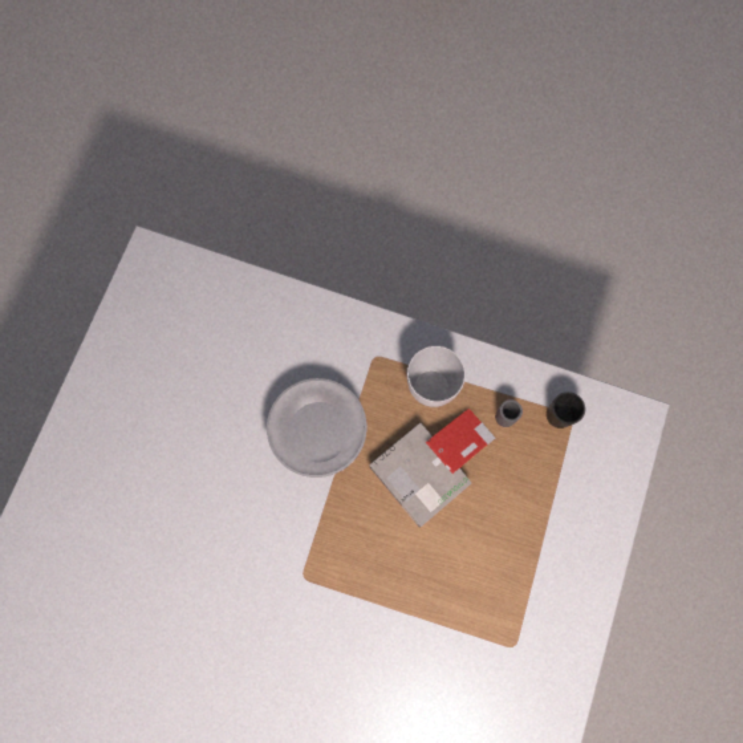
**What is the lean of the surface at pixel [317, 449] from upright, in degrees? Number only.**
90

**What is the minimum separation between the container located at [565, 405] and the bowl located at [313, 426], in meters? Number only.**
0.267

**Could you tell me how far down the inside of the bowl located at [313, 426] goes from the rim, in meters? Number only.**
0.041

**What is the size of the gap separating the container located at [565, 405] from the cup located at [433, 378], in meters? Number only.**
0.133

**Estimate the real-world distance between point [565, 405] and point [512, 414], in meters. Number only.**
0.082

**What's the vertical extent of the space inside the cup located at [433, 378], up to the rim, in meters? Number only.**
0.085

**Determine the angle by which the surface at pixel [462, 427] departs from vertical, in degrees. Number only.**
67

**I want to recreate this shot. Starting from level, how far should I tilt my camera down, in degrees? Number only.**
76

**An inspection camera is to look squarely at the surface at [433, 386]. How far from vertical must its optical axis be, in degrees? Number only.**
0

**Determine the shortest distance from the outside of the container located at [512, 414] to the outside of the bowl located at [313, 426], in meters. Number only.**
0.193

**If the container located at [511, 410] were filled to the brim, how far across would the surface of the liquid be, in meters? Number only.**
0.026

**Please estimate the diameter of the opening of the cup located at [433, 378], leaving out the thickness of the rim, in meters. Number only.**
0.078

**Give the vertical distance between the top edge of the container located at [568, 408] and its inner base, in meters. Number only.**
0.050

